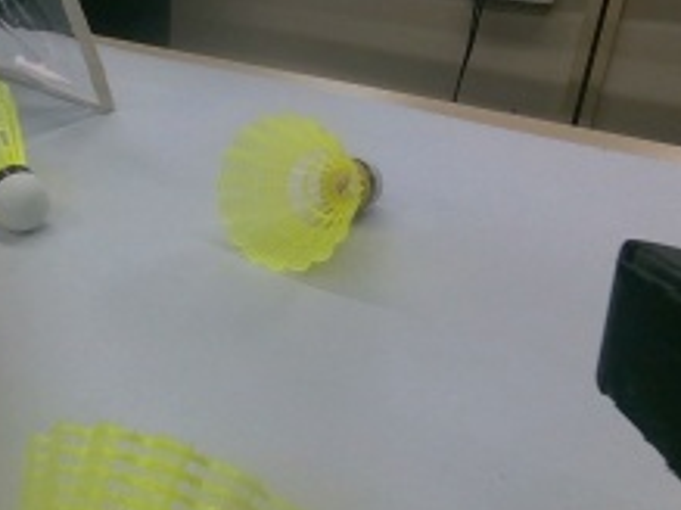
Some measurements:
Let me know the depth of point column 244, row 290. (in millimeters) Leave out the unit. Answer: 267
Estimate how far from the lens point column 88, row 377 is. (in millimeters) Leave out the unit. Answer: 212
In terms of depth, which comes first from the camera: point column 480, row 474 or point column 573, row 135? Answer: point column 480, row 474
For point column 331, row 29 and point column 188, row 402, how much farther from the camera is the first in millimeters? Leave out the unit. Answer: 1430
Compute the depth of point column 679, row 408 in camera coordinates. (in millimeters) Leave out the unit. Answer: 87
